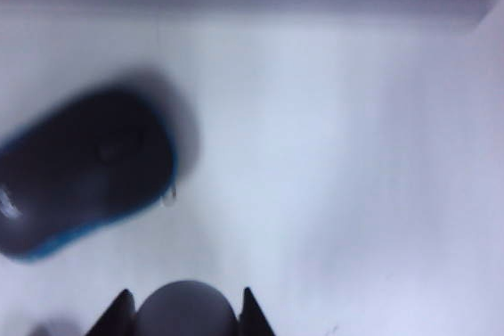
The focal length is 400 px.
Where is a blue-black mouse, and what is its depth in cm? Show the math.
Location: (94, 161)
Endpoints: (44, 119), (95, 226)
Size in the image = √((95 - 44)² + (226 - 119)²) = 119 px
True size ≈ 5.1 cm
Depth = focal length × true size / size in the image = 400 × 5.1 / 119 = 17.1 cm
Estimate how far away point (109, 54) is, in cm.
20.0
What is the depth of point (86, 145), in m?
0.170
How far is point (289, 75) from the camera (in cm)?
19.3
